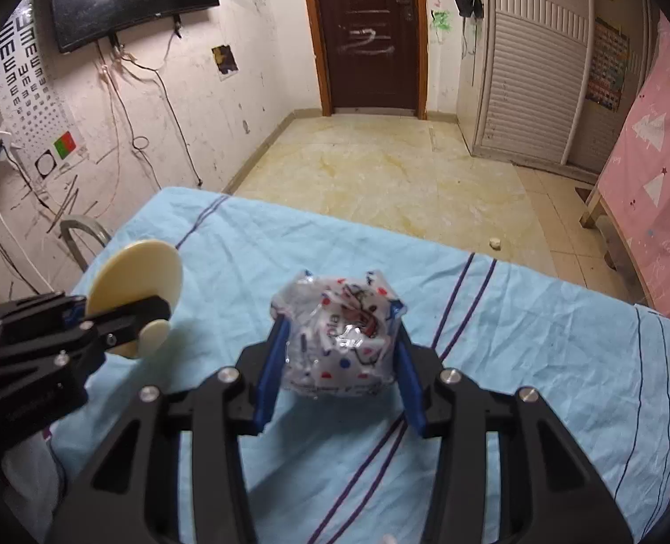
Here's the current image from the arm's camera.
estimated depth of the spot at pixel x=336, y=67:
179.8 centimeters
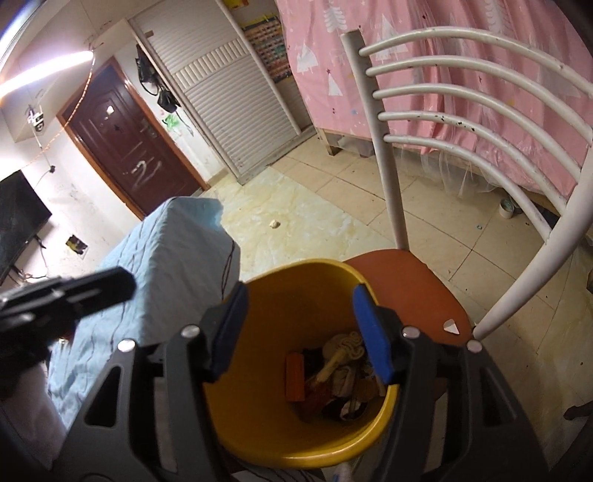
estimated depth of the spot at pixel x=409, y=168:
110.6 centimeters
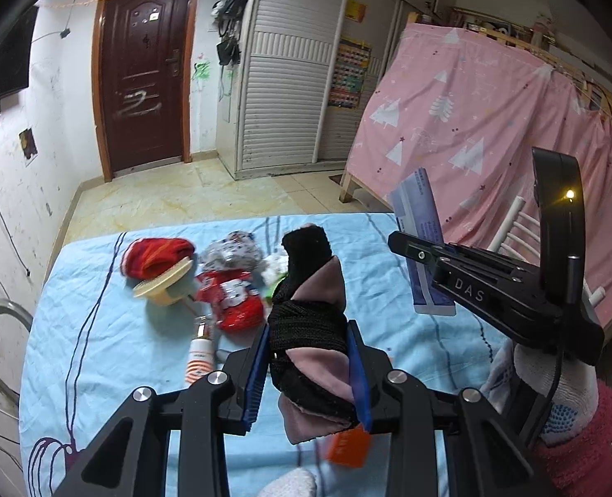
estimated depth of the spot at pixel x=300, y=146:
210.5 centimeters
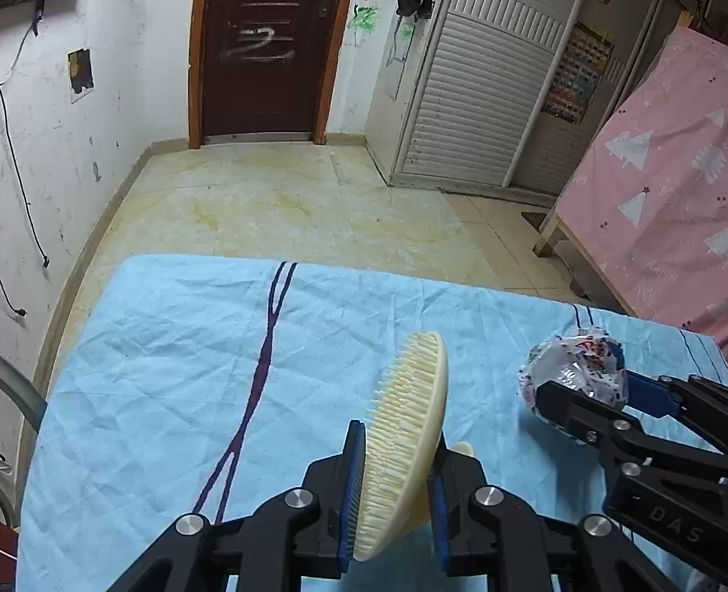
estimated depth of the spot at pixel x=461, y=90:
157.2 centimeters
